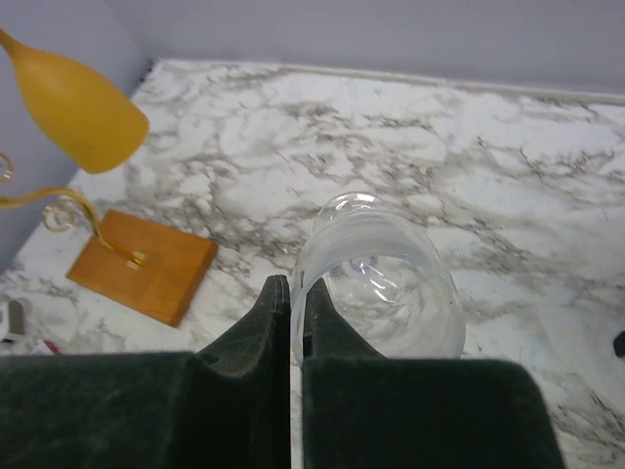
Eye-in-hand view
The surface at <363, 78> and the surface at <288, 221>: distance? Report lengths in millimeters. 266 mm
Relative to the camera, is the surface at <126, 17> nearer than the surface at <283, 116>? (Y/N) N
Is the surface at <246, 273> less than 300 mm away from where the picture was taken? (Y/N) N
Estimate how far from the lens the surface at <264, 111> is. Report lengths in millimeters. 626 mm
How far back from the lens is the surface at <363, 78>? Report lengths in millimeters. 598 mm
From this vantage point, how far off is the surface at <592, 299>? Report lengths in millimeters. 375 mm
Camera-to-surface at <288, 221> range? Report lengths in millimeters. 515 mm
